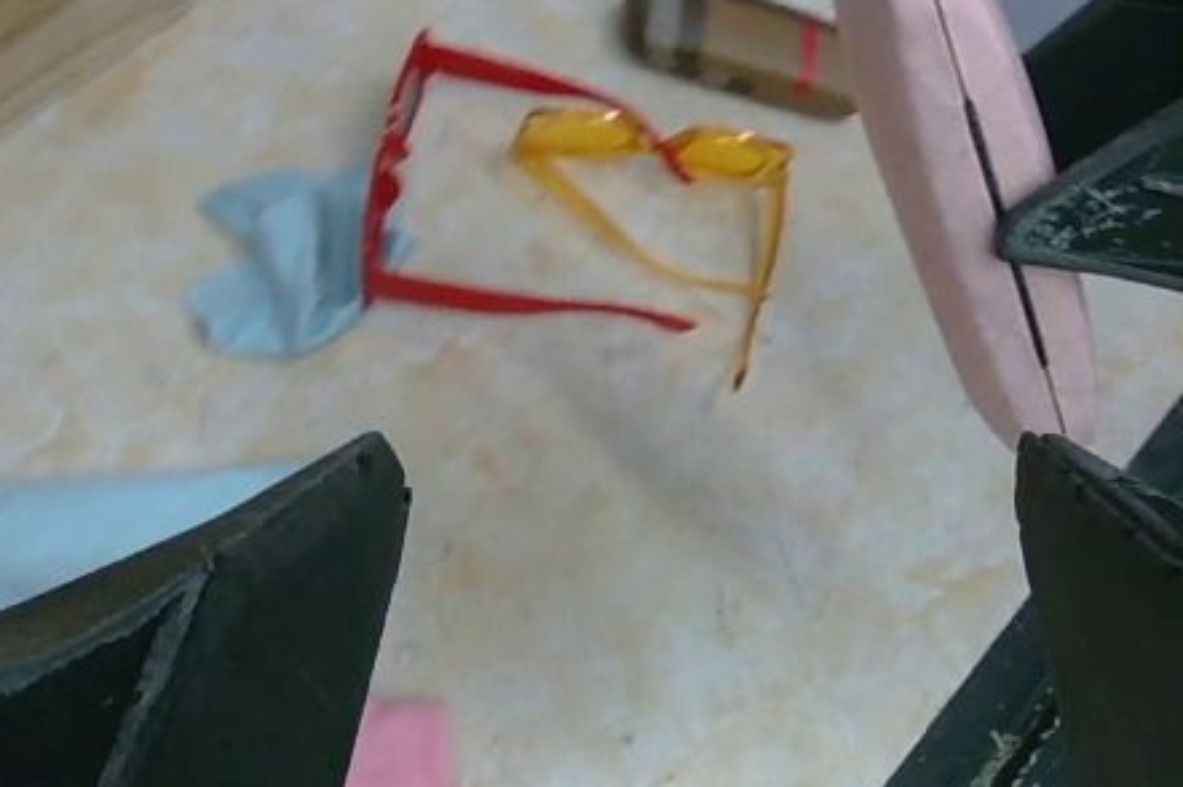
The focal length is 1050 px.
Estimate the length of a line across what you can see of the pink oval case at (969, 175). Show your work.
True size ≈ 4.0 cm
Opposite edges: (891, 202), (1046, 150)
Apparent size = sqrt((1046 - 891)^2 + (202 - 150)^2) = 163 px
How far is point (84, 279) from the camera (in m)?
0.41
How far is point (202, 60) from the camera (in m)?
0.49
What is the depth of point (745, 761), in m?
0.41
